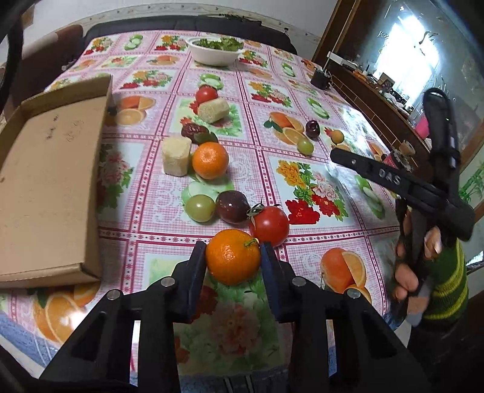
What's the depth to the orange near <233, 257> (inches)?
about 4.0 inches
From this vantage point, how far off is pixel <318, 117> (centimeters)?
about 33.6 centimeters
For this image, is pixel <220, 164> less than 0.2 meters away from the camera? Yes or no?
yes
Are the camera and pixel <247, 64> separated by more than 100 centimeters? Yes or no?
no
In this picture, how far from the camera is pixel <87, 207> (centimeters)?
about 9.3 centimeters
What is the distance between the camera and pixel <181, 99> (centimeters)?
about 25.5 centimeters
